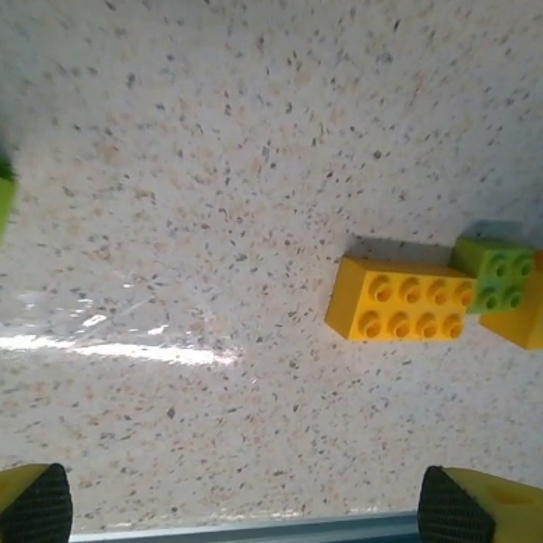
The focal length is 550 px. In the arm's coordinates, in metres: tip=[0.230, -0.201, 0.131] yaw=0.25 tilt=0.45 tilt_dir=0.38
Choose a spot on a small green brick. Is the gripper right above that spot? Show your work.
Small green brick: pixel (499, 265)
Going straight down, the gripper lands at: (100, 266)
Gap right in the image ≈ 0.170 m
Gap up in the image ≈ -0.019 m
Image right, in the arm's axes = (cos(yaw), sin(yaw)) = (cos(0.25), sin(0.25)) = (0.969, 0.247)
Image up, in the arm's axes = (-sin(yaw), cos(yaw)) = (-0.247, 0.969)
Move = gap right * image right + gap up * image up = 0.170 * (0.969, 0.247) + (-0.019) * (-0.247, 0.969) = (0.169, 0.024) m
Target = tip + move = (0.230, -0.201) + (0.169, 0.024) = (0.399, -0.177) m
Length of the move = sqrt(0.169^2 + 0.024^2) = 0.171 m
Lined up (within 0.02 m)? 0.171 >= 0.02, so no
